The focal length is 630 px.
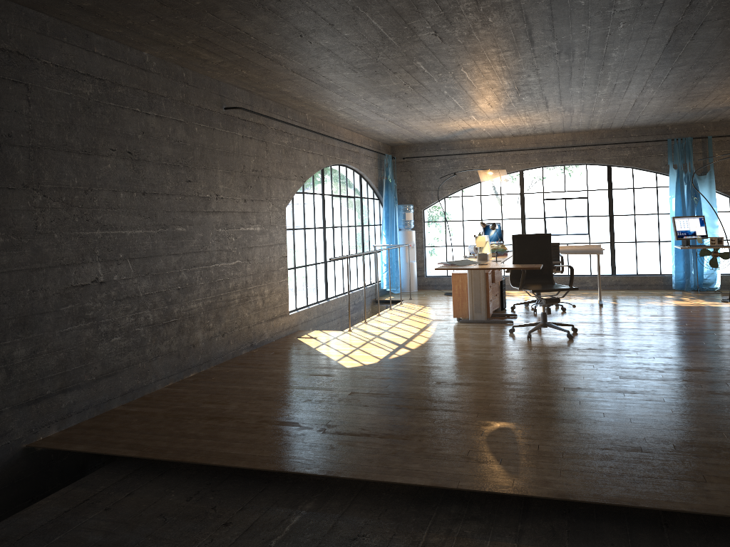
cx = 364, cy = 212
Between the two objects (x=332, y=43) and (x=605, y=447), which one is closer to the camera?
(x=605, y=447)

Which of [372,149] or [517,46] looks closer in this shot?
[517,46]

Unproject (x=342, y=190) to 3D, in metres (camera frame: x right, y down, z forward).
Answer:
(-1.11, -1.08, 31.06)

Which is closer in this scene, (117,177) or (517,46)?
(117,177)

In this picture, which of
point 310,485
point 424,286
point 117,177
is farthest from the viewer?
point 424,286

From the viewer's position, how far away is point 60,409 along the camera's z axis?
3.79 m

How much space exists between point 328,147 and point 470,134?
109 inches

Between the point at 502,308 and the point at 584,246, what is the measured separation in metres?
1.61

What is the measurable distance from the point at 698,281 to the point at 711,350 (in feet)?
14.8

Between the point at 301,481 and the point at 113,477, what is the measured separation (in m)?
0.99

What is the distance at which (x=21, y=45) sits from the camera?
3.62 m

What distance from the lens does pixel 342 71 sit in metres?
5.49

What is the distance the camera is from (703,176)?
9308 mm

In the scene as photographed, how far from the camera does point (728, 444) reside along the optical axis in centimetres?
318

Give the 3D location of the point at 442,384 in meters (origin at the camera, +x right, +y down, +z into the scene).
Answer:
(0.56, 1.24, 4.55)

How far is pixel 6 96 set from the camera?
3.52 m

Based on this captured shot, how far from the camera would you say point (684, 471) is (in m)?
2.88

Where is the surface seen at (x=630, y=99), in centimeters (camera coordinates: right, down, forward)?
(309, -132, 732)

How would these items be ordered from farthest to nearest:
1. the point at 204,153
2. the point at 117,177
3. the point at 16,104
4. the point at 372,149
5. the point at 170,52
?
the point at 372,149, the point at 204,153, the point at 170,52, the point at 117,177, the point at 16,104

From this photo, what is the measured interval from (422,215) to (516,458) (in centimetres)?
783

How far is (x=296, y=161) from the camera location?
722 centimetres

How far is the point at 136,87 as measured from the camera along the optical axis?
180 inches

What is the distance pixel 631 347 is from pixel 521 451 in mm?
2868
